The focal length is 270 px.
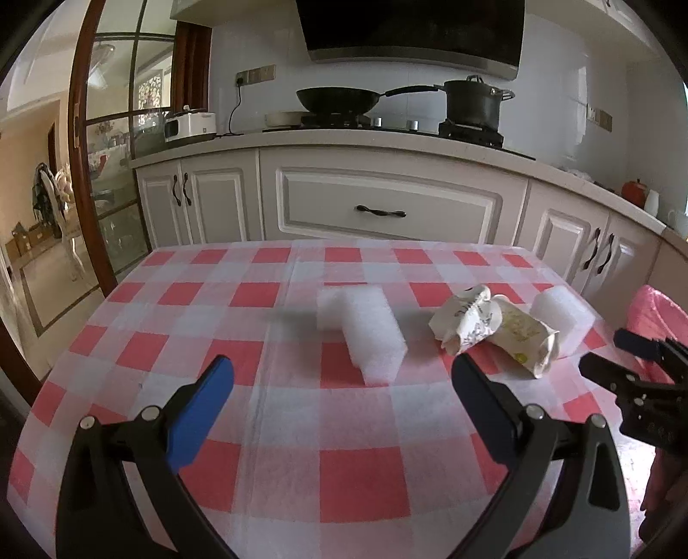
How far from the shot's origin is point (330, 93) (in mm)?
688

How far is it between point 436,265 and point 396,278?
8.6 centimetres

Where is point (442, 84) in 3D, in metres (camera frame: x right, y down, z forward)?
(0.423, -0.843, 0.834)

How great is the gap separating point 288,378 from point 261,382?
0.02 meters

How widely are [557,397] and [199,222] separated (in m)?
1.09

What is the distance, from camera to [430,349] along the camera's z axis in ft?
0.81

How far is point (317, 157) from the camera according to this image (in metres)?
0.64

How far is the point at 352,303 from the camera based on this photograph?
0.736 feet

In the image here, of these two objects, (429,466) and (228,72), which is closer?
(429,466)

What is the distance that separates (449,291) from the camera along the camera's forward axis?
1.101ft

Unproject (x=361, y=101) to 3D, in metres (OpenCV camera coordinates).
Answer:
(0.063, -0.597, 0.726)

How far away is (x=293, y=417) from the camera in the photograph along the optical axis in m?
0.18

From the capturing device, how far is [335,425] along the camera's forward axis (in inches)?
6.94

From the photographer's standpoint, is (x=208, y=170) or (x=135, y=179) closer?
(x=208, y=170)

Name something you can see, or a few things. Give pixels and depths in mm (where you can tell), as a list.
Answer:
- grey-patterned cup (462, 316): 211 mm
- pot (471, 101): 602 mm
- pink-lined bin (658, 314)
- glass-panelled door (116, 172)
- yellow-printed cup (527, 338): 208 mm
- wok (338, 97): 700 mm

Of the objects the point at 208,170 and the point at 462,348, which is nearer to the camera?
the point at 462,348

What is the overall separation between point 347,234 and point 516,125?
91.8cm

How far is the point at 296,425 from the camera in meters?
0.17
